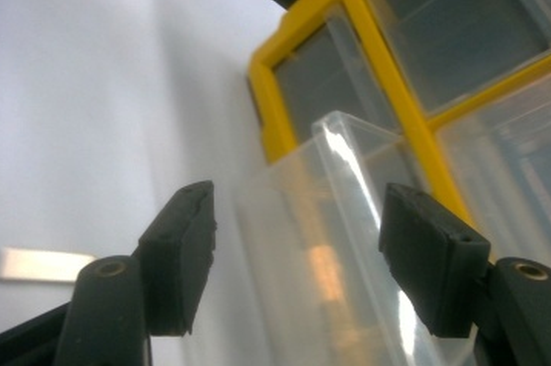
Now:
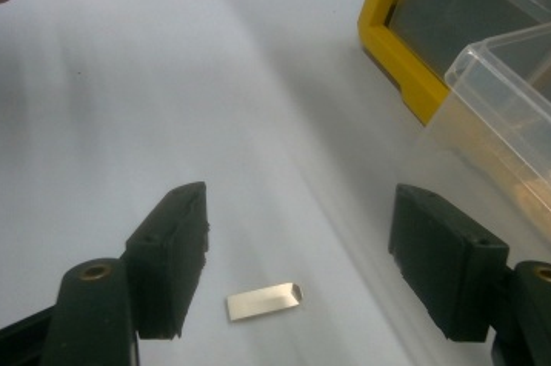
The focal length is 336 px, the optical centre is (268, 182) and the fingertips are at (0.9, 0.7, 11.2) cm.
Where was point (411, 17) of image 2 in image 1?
[292, 77]
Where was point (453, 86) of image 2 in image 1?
[302, 144]
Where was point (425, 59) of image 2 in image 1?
[290, 113]
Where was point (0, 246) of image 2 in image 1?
out of view
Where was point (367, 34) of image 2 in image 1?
[255, 69]
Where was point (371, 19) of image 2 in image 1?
[264, 58]
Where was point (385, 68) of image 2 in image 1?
[258, 104]
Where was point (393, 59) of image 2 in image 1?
[267, 100]
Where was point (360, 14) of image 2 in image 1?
[257, 49]
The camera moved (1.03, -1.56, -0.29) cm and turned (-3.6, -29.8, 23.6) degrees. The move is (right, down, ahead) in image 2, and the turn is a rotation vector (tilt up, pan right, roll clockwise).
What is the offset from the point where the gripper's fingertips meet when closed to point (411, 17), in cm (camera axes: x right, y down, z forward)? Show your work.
Same point in image 1: (292, 77)
Lens distortion: small, but there's too little parallax to triangulate reliably
Depth by eye ≈ 24.7 cm
Right of the camera ≈ 10.6 cm
Down from the camera ≈ -12.3 cm
From the fingertips = (right, down, depth) − fingertips = (10.6, -12.3, 24.7) − (0.9, 0.7, 11.2) = (9.7, -13.0, 13.5) cm
Between the fingers? no
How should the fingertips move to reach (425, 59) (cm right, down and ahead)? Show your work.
Same point in image 1: (290, 113)
Lens distortion: small, but there's too little parallax to triangulate reliably
Depth by eye ≈ 24.6 cm
Right of the camera ≈ 11.6 cm
Down from the camera ≈ -9.2 cm
From the fingertips = (right, down, depth) − fingertips = (11.6, -9.2, 24.6) − (0.9, 0.7, 11.2) = (10.7, -9.9, 13.4) cm
Between the fingers? no
